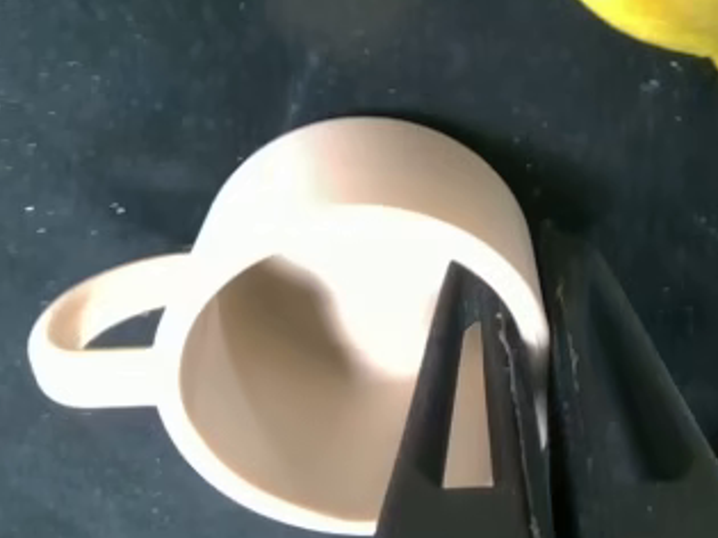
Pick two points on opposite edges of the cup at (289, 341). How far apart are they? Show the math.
Actual span ≈ 6.5 cm
Opposite edges: (178, 448), (479, 159)
Apparent span = sqrt((479 - 178)^2 + (448 - 159)^2) = 417 px
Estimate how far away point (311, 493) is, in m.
0.127
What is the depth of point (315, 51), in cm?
11.1
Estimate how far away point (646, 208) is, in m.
0.126
